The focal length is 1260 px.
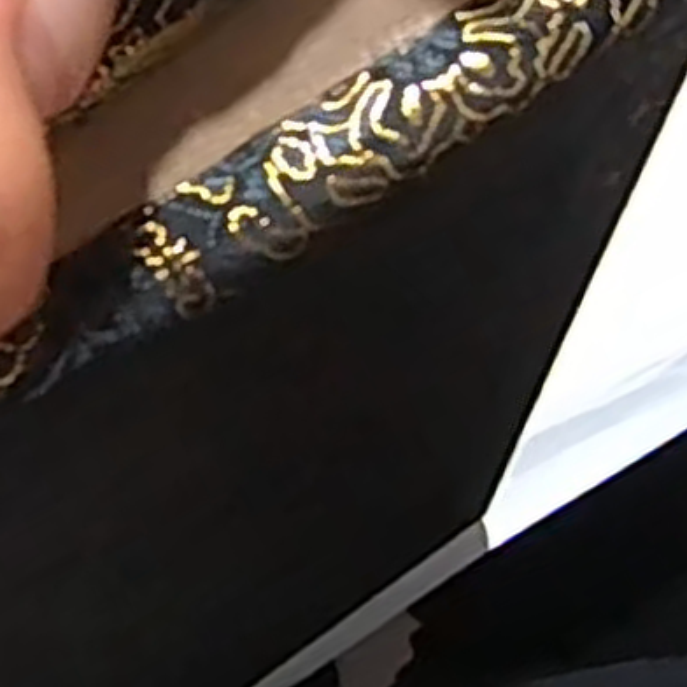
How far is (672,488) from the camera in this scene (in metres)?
0.588

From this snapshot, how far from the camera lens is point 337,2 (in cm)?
11.8

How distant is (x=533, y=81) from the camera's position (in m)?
0.116

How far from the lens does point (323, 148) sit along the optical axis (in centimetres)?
11.3

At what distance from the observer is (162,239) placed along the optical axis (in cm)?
11.1

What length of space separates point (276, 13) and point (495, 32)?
0.021 meters

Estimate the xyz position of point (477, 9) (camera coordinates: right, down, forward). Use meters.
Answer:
(0.013, -0.032, 0.116)

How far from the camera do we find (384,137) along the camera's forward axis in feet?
0.372

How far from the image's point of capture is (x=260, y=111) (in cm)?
11.5

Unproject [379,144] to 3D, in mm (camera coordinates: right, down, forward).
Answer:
(3, -18, 113)

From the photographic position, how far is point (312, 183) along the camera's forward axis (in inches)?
4.43

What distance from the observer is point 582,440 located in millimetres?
478

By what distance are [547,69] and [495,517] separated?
36.9 cm

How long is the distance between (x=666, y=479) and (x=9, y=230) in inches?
21.46

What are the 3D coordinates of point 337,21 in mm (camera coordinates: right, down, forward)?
(-1, -31, 117)

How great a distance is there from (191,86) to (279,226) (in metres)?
0.016
